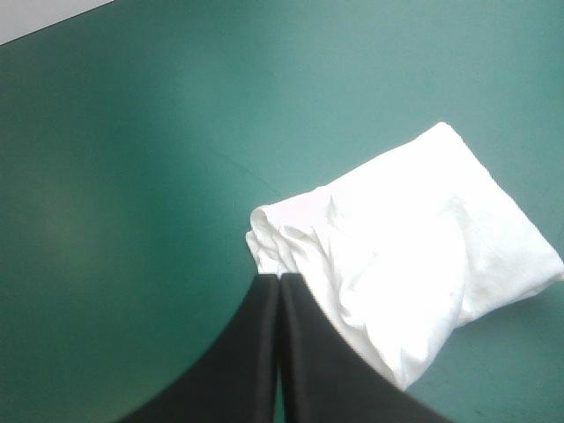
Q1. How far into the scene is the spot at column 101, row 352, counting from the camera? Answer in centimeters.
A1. Approximately 37.9 centimetres

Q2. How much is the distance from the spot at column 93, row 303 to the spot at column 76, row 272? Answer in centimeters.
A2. Approximately 3.5 centimetres

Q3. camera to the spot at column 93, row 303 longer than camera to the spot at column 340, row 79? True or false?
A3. False

